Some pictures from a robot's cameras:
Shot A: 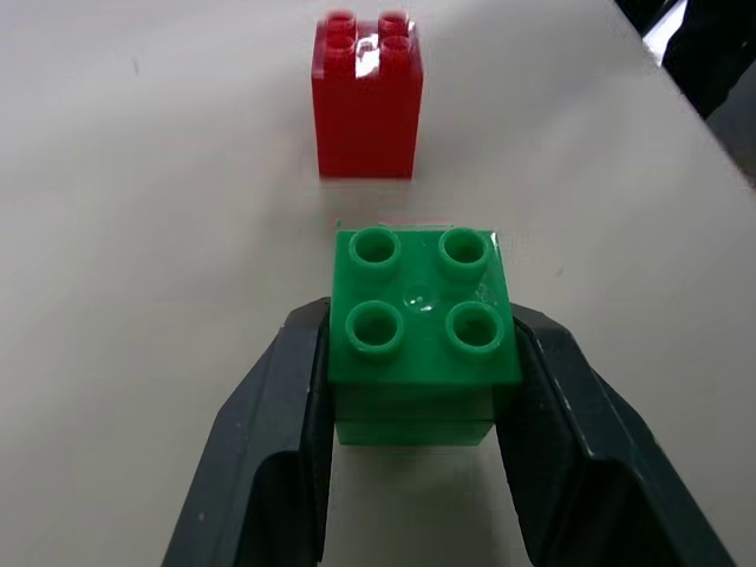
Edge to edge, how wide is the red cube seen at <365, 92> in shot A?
3.3cm.
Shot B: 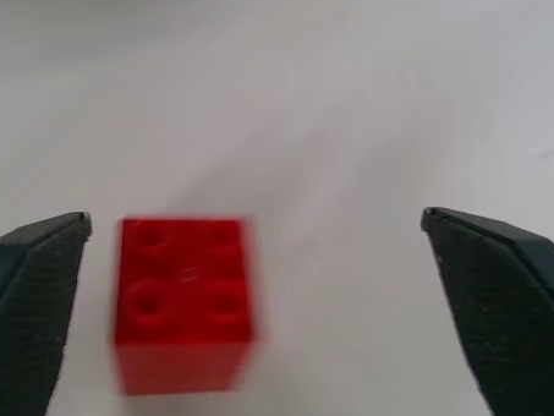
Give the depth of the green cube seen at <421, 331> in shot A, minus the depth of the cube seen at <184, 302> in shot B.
-3.3cm.
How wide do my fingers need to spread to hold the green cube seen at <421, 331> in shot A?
3.1cm.
